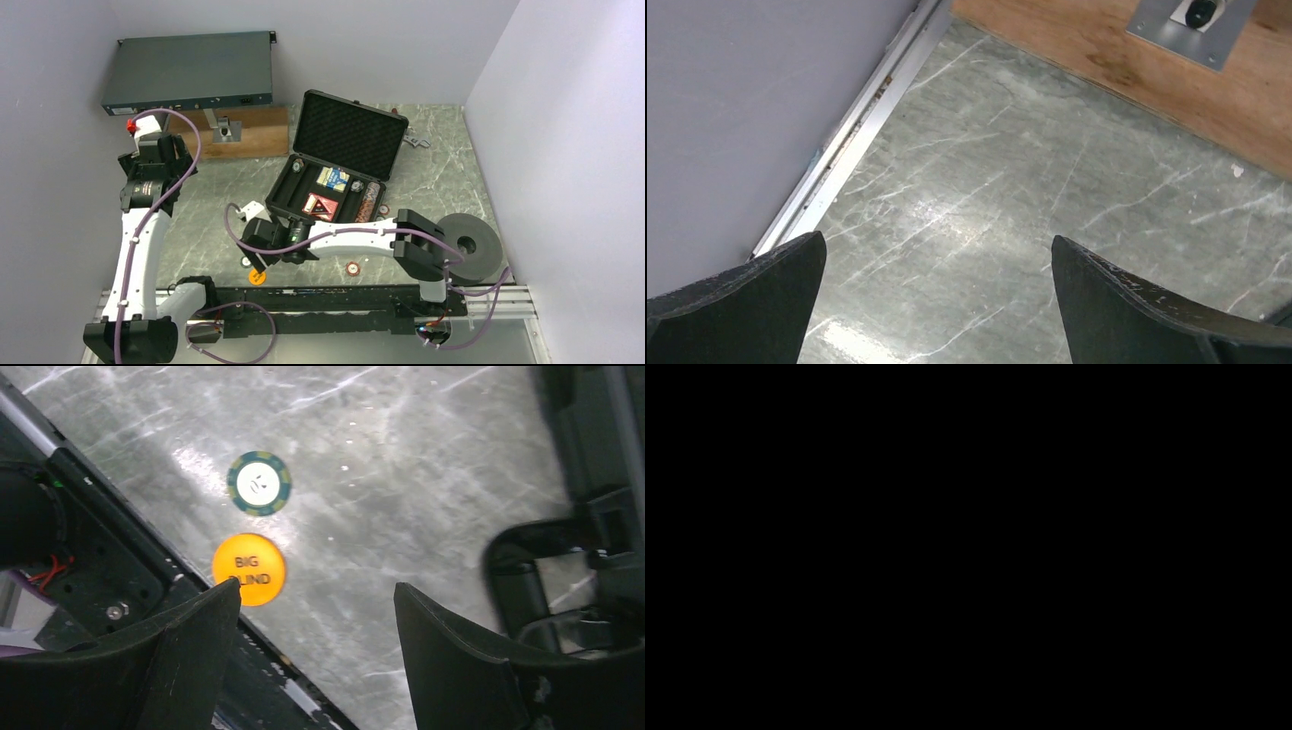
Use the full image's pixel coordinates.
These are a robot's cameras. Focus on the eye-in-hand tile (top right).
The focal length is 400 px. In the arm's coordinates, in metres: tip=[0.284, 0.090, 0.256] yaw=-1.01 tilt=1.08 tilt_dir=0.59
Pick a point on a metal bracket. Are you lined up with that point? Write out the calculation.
Metal bracket: pixel (1197, 4)
Spot straight below the gripper: (959, 262)
Gap right in the picture ≈ 0.215 m
Gap up in the picture ≈ 0.228 m
Picture right, in the arm's axes = (cos(yaw), sin(yaw)) = (cos(-1.01), sin(-1.01)) = (0.532, -0.847)
Picture up, in the arm's axes = (-sin(yaw), cos(yaw)) = (0.847, 0.532)
Move = gap right · picture right + gap up · picture up = 0.215 · (0.532, -0.847) + 0.228 · (0.847, 0.532) = (0.307, -0.061) m
Goal = tip + move = (0.284, 0.090) + (0.307, -0.061) = (0.591, 0.029) m
Length of the move = √(0.307² + (-0.061)²) = 0.313 m
Lined up (within 0.02 m)? 0.313 ≥ 0.02, so no
